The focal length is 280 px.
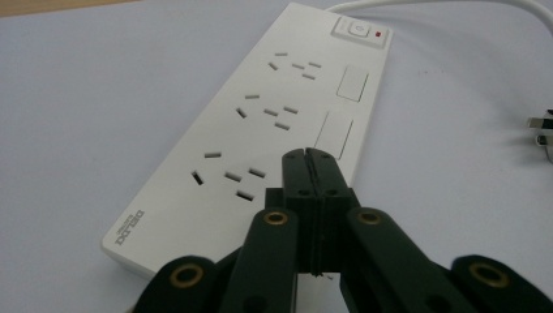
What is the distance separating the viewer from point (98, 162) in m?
0.159

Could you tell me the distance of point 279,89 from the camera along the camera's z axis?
0.165 m

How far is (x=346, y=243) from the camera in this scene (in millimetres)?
73

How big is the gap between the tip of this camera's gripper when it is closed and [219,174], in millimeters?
39

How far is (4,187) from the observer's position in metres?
0.147

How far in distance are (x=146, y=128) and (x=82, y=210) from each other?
0.058 metres

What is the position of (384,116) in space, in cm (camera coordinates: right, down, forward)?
(7.3, -2.7, 19.3)

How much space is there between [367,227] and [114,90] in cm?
19.2

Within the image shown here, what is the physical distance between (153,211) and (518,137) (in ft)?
0.750

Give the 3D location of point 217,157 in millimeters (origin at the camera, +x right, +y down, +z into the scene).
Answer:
(-29, 0, 136)

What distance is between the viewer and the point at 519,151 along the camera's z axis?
18.2 centimetres

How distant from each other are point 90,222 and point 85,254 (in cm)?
1.6

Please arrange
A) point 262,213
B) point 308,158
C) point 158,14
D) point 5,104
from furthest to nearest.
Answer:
point 158,14, point 5,104, point 308,158, point 262,213

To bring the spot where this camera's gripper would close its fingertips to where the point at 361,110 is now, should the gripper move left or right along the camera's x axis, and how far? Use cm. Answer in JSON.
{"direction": "right", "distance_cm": 3.9}

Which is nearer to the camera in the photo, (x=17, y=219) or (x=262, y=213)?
(x=262, y=213)

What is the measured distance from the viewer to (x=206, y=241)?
11.3 centimetres

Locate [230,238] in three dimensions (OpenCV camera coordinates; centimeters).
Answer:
(-1.9, 3.3, 11.4)

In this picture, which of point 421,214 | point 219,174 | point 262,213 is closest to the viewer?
point 262,213

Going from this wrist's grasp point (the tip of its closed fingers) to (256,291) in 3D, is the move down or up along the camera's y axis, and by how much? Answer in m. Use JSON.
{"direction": "down", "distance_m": 0.017}

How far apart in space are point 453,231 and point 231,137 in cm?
12.5

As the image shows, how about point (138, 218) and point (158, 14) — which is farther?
point (158, 14)

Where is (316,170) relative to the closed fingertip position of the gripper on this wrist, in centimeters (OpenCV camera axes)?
(0.3, -0.3, -2.3)

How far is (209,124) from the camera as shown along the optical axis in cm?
14.7

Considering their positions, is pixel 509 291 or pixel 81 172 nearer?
pixel 509 291

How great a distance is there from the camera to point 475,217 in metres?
0.153

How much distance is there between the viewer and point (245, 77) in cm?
17.0

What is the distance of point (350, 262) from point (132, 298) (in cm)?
10.0
